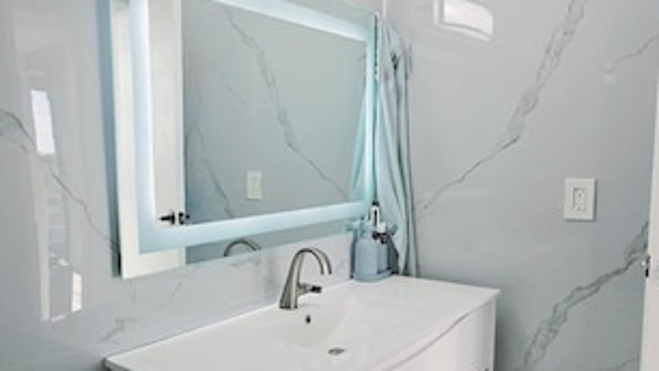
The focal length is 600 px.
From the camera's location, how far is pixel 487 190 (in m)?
2.12

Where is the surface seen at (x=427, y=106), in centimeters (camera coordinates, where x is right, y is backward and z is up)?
(33, -222, 27)

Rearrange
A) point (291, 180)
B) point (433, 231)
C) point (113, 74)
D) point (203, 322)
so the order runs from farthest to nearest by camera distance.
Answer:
point (433, 231)
point (291, 180)
point (203, 322)
point (113, 74)

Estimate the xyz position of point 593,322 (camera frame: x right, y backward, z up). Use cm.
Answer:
(79, -196, -43)

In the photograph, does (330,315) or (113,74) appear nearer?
(113,74)

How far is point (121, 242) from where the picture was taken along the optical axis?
4.28 feet

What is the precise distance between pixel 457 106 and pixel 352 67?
0.38 m

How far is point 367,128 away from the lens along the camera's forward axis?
223cm

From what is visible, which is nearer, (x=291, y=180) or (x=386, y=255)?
(x=291, y=180)

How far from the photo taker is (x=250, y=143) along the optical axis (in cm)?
175

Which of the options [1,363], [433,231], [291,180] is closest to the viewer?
[1,363]

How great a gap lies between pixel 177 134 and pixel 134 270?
0.36 m

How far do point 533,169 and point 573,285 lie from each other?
1.25ft

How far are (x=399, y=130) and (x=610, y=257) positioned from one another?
30.6 inches

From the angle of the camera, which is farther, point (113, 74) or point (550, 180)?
point (550, 180)

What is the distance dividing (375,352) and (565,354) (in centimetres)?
91

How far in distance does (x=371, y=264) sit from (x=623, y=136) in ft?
2.74

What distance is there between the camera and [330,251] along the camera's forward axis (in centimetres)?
205

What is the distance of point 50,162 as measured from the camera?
1177mm

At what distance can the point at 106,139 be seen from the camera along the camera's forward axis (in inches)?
50.8

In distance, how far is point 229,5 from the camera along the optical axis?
1626mm

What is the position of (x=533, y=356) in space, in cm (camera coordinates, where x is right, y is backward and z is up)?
(65, -207, -57)

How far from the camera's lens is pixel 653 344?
159 cm
